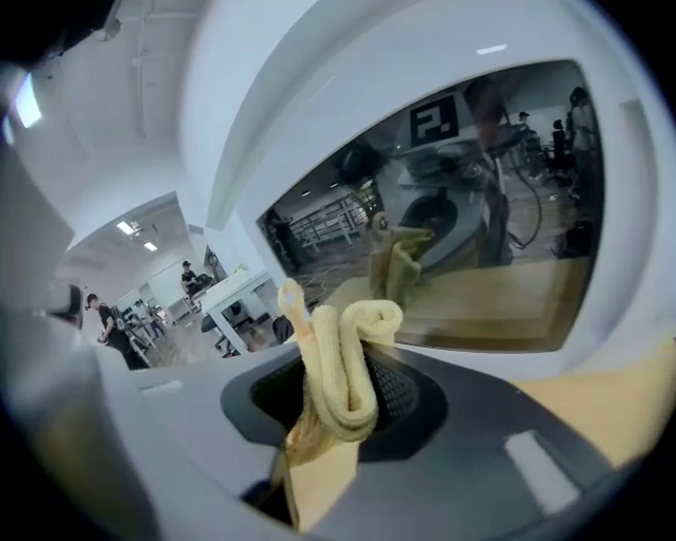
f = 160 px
please estimate depth for the cloth at (341,355) -> Around 3 inches.
The surface at (402,264) is how far from the surface at (314,373)? -> Around 3 inches.
How far is it from the surface at (361,348) over to the surface at (470,351)? -> Around 4 inches.
